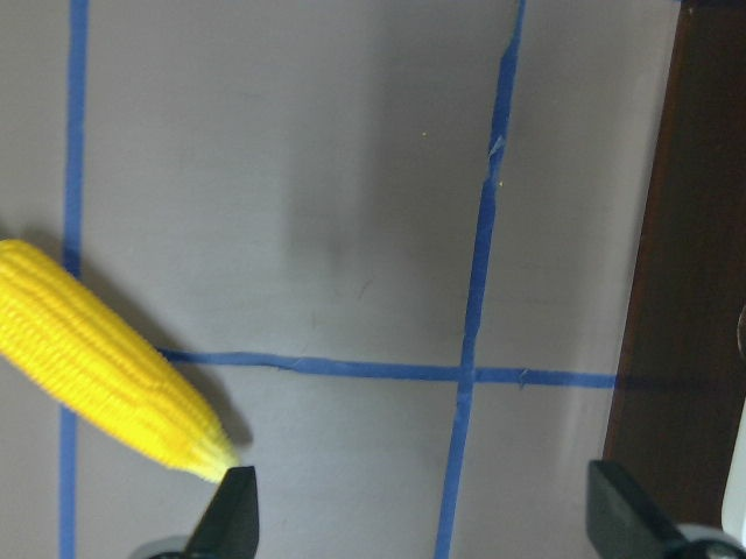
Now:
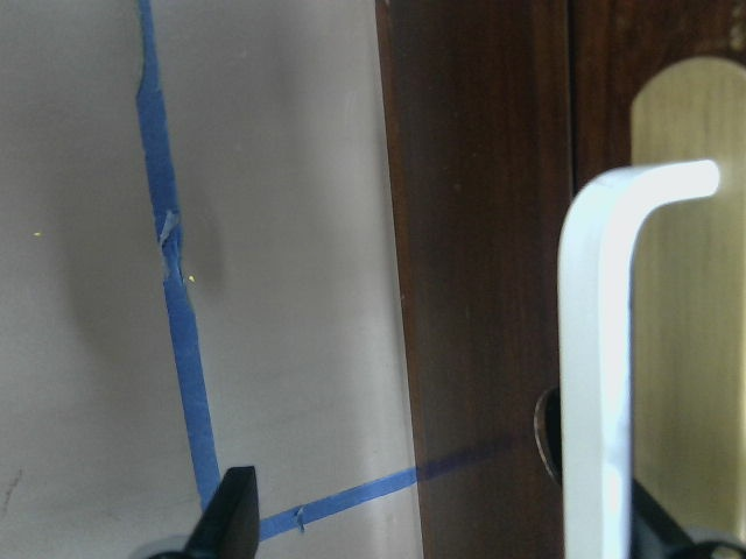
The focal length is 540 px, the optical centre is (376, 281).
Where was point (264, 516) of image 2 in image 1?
[500, 365]
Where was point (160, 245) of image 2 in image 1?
[488, 157]
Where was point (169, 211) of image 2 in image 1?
[500, 136]
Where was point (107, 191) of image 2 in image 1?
[468, 115]
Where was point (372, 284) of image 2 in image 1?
[621, 222]
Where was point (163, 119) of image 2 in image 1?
[513, 75]
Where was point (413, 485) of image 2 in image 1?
[610, 389]
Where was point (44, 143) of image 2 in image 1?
[442, 79]
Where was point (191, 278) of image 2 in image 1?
[500, 184]
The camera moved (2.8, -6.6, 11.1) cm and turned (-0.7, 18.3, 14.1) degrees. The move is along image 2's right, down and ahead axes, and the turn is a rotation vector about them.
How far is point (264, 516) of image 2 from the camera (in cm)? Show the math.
In image 1: (500, 365)
Lens distortion: small
Without the rotation = (500, 365) rotated by (0.7, -18.3, -14.1) degrees = (342, 345)
Shift in y = 345 - 516 = -171 px
Pixels from centre = 345 - 281 = 64 px
Depth = (focal length * move down - pixels from centre * move ahead) / shift = (540 * (-6.6) - 64 * 11.1) / (-171) = (-3564 - 710.4) / (-171) = -4274.4 / (-171) = 25.0 cm
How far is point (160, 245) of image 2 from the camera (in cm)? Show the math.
In image 1: (488, 157)
Lens distortion: small
Without the rotation = (488, 157) rotated by (0.7, -18.3, -14.1) degrees = (281, 148)
Shift in x = 281 - 160 = 121 px
Pixels from centre = 281 - 376 = -95 px
Depth = (focal length * move right - pixels from centre * move ahead) / shift = (540 * 2.8 - (-95) * 11.1) / 121 = (1512 - (-1054.5)) / 121 = 2566.5 / 121 = 21.2 cm
